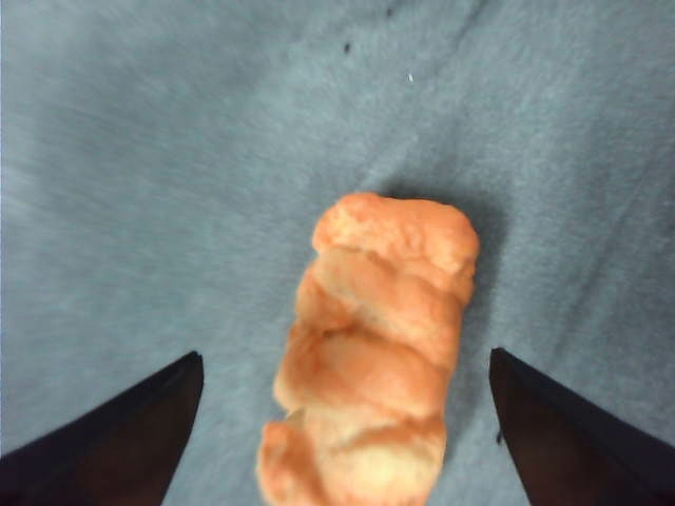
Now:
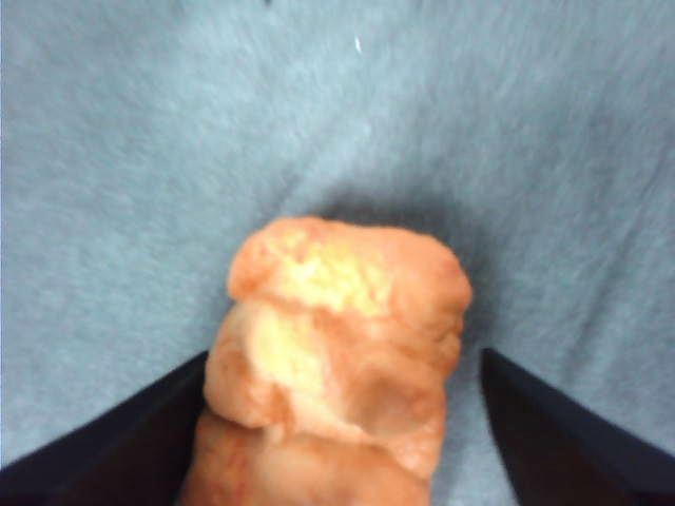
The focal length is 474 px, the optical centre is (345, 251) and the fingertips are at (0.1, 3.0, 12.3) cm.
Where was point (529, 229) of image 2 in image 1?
[542, 212]
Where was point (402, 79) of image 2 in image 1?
[442, 101]
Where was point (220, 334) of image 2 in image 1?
[307, 274]
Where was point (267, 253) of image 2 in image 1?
[339, 216]
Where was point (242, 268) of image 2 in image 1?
[322, 228]
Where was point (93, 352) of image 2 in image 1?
[219, 296]
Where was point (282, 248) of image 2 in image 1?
[348, 211]
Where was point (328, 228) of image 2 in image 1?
[380, 199]
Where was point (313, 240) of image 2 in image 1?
[369, 206]
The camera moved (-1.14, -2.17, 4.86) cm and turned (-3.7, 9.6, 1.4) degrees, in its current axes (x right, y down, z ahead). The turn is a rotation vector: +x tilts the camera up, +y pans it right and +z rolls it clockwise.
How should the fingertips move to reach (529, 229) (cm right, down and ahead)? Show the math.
Match in image 1: (542, 212)
Lens distortion: small
Corrected for the turn = (542, 212) rotated by (3.7, -9.6, -1.4) degrees = (454, 180)
Parallax in x = 454 - 529 = -75 px
Pixels from centre = 454 - 345 = 109 px
Depth = (focal length * move right - pixels from centre * move ahead) / parallax = (474 * (-1.14) - 109 * 4.86) / (-75) = (-540.36 - 529.74) / (-75) = -1070.1 / (-75) = 14.3 cm
Right of the camera = (x - centre x) * depth / focal length = (529 - 345) * 14.3 / 474 = 5.6 cm
Down from the camera = (y - centre y) * depth / focal length = (229 - 251) * 14.3 / 474 = -0.7 cm
Offset = (right, down, depth) - fingertips = (5.6, -0.7, 14.3) - (0.1, 3.0, 12.3) = (5.5, -3.7, 2.0) cm
If I closed now, would that point be between the fingertips? no
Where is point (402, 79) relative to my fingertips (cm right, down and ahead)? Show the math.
Match in image 1: (442, 101)
Lens distortion: small
Corrected for the turn = (442, 101) rotated by (3.7, -9.6, -1.4) degrees = (358, 68)
Parallax in x = 358 - 402 = -44 px
Pixels from centre = 358 - 345 = 13 px
Depth = (focal length * move right - pixels from centre * move ahead) / parallax = (474 * (-1.14) - 13 * 4.86) / (-44) = (-540.36 - 63.18) / (-44) = -603.54 / (-44) = 13.7 cm
Right of the camera = (x - centre x) * depth / focal length = (402 - 345) * 13.7 / 474 = 1.6 cm
Down from the camera = (y - centre y) * depth / focal length = (79 - 251) * 13.7 / 474 = -5.0 cm
Offset = (right, down, depth) - fingertips = (1.6, -5.0, 13.7) - (0.1, 3.0, 12.3) = (1.5, -8.0, 1.4) cm
If I closed now, would that point be between the fingertips? no
